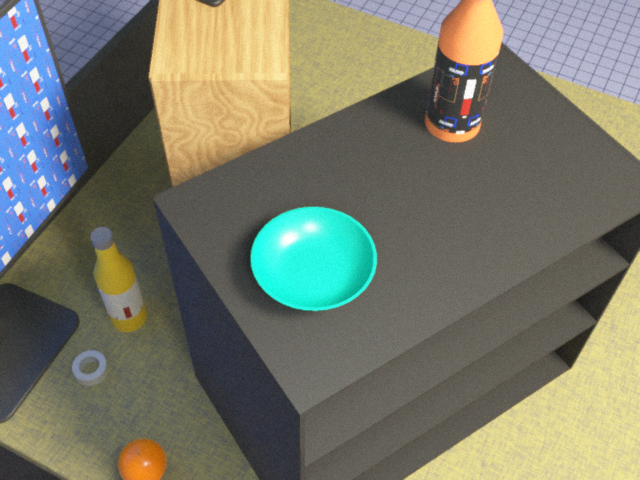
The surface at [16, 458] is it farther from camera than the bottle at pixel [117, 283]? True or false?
true

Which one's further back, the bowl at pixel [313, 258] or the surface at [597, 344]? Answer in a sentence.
The surface at [597, 344] is the more distant one.

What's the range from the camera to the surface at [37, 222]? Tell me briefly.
1.28 meters from the camera.

